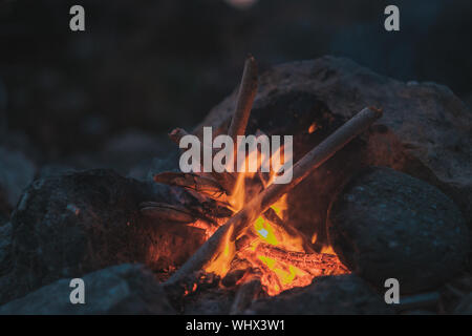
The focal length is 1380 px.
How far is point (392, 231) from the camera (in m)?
2.566
